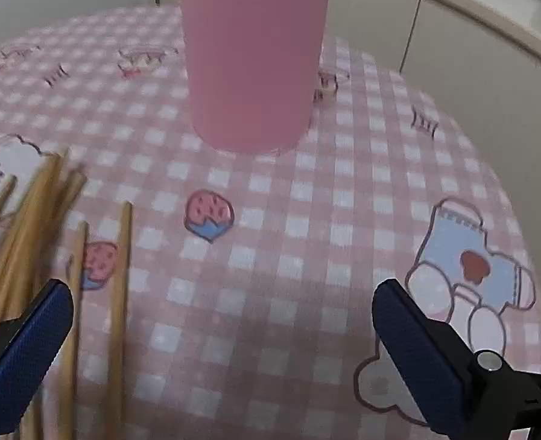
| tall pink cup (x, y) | (253, 57) |
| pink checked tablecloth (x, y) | (344, 178) |
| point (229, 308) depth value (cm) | 14 |
